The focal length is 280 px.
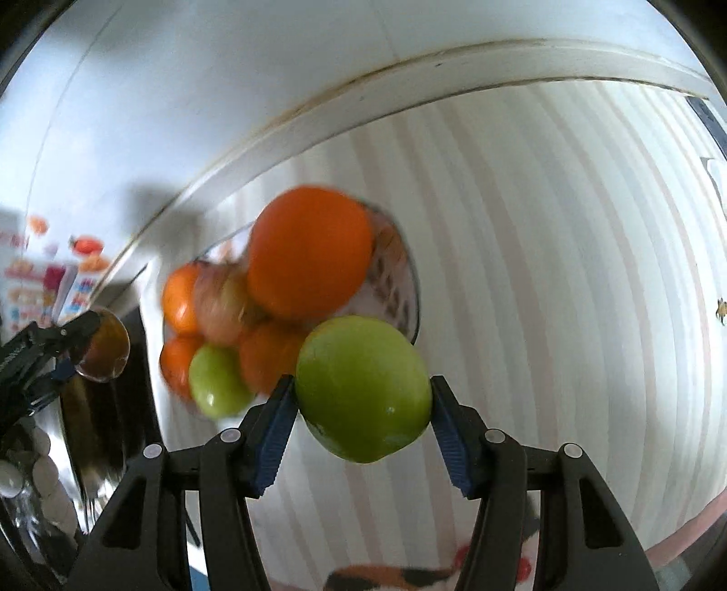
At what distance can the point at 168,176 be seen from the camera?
8.60 inches

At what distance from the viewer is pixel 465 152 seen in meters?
0.183

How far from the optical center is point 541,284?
0.521 feet

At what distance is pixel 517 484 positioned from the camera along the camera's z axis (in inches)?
2.05

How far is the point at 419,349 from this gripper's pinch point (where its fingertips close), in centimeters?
6.9

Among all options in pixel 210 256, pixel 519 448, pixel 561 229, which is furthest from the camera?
pixel 210 256

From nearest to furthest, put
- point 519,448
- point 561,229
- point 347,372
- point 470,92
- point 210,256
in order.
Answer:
point 519,448, point 347,372, point 561,229, point 470,92, point 210,256

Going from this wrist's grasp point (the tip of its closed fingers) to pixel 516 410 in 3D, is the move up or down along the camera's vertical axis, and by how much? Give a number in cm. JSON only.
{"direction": "down", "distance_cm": 3.1}

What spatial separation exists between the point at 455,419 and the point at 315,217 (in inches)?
4.47

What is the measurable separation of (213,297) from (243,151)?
0.148m

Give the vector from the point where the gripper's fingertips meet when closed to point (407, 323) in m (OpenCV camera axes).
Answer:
(0.027, -0.028, 0.038)

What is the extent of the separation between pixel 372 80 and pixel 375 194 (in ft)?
0.336

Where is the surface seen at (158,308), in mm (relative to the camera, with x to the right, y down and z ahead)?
(-279, -1, 313)

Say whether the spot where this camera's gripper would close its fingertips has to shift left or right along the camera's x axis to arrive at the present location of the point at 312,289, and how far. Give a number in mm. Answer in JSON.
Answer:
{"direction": "left", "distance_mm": 26}

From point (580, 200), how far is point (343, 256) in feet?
0.588

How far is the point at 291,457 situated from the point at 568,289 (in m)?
0.255

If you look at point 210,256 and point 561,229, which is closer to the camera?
point 561,229

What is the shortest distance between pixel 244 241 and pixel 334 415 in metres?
0.187

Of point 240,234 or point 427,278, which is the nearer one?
point 427,278

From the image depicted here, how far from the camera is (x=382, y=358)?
9.8 centimetres

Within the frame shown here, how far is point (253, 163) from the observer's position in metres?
0.235

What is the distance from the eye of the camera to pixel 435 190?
0.191 metres

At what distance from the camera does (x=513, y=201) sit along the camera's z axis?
0.169m

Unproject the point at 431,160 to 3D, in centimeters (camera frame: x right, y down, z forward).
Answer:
(5.5, -11.7, 19.3)

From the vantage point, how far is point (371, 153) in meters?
0.212

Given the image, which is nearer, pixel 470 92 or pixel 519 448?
pixel 519 448

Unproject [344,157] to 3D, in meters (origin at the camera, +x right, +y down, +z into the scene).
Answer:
(-0.015, -0.133, 0.221)
